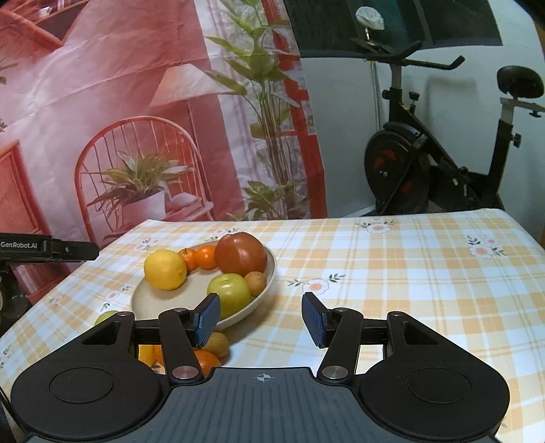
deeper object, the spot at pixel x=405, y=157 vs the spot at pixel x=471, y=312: spot at pixel x=405, y=157
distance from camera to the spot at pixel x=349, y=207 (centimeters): 153.0
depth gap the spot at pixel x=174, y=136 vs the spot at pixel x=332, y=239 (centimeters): 32.8
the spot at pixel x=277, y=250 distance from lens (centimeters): 38.5
